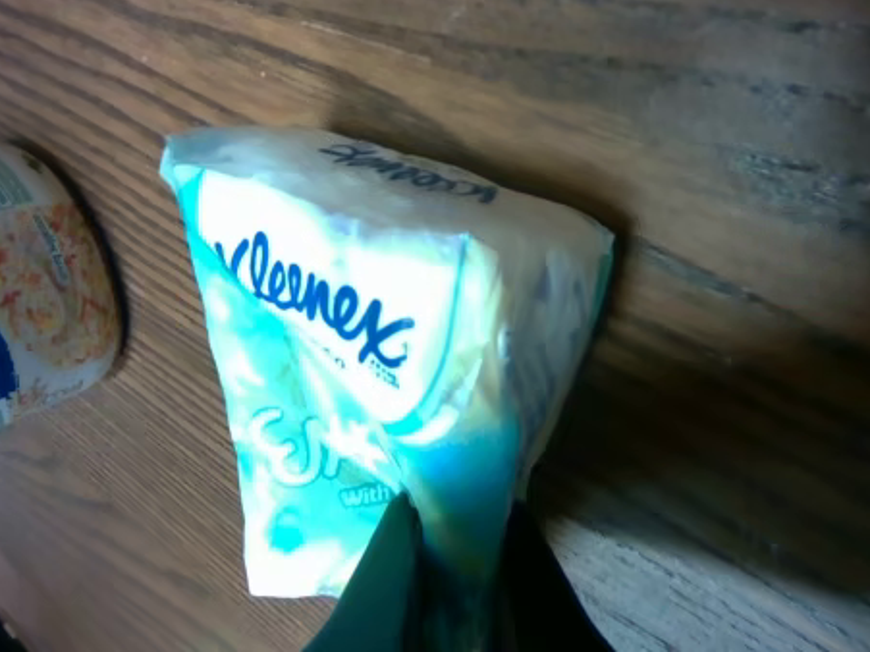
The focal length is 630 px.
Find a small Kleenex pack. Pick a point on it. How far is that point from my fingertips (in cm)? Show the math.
Where the fingertips would meet: pixel (477, 532), depth ~ 9.5 cm
Small Kleenex pack: pixel (400, 282), depth ~ 6.5 cm
Ahead = object depth - fingertip depth = 6.5 - 9.5 = -3.0 cm
Right of the fingertips ~ -0.8 cm
Down from the fingertips ~ -3.7 cm
Distance = sqrt(ahead**2 + right**2 + down**2) = sqrt((-3.0)**2 + (-0.8)**2 + (-3.7)**2) = 4.8 cm
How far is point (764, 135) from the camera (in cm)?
6.7
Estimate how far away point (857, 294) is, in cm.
6.8
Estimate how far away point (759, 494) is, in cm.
8.1
